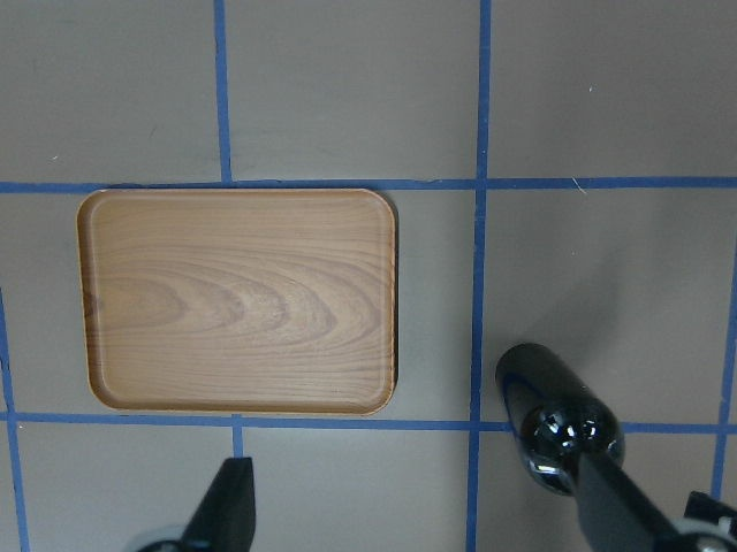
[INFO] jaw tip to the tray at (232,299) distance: 401 millimetres
